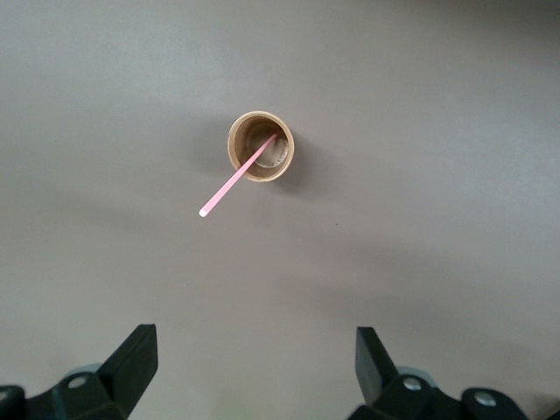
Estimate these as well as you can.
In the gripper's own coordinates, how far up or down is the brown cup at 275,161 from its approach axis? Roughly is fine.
4 inches up

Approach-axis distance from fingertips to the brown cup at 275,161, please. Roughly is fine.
About 15 inches

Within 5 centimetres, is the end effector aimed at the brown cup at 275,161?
No

